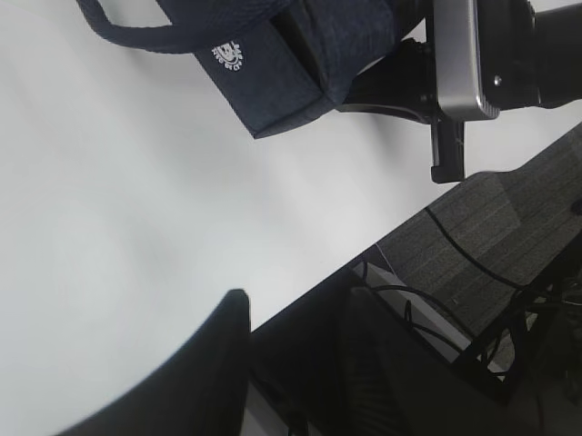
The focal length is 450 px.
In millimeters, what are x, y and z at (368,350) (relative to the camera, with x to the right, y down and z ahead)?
(16, 30, 91)

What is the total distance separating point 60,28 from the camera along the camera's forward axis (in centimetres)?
36.3

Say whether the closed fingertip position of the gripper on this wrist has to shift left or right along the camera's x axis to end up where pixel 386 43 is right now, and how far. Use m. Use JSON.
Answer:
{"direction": "right", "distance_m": 0.049}

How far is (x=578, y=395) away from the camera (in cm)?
53.2

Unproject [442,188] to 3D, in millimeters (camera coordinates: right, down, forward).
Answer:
(159, -15, 472)

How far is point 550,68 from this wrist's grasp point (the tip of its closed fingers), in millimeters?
203

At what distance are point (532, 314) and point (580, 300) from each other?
0.178 feet

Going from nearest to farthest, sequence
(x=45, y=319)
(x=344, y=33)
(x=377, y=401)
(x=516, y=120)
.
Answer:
(x=377, y=401), (x=344, y=33), (x=45, y=319), (x=516, y=120)

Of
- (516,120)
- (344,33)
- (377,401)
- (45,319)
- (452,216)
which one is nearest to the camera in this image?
(377,401)

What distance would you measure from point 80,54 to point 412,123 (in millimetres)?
312

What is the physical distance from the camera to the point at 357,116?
1.448 feet

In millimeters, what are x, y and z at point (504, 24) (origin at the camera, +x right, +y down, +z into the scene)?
(112, -94, 237)

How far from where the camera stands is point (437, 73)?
0.848 ft

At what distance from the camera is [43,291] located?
0.361 meters

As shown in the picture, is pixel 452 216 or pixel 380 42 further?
pixel 452 216

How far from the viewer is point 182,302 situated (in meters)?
0.394

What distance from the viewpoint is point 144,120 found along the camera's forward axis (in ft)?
1.252

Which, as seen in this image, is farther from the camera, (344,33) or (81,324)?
(81,324)

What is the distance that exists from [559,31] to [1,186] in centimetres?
38.9

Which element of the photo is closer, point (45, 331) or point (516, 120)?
point (45, 331)

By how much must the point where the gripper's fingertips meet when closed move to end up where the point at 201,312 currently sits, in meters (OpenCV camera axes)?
(-0.082, 0.063, 0.279)

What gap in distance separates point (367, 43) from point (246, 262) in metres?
0.238

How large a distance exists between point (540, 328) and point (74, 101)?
0.548m

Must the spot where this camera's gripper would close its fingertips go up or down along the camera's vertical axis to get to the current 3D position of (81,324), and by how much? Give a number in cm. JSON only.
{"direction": "down", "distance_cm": 6.5}

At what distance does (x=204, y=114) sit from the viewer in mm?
397

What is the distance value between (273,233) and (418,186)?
0.162m

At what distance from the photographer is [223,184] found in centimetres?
40.3
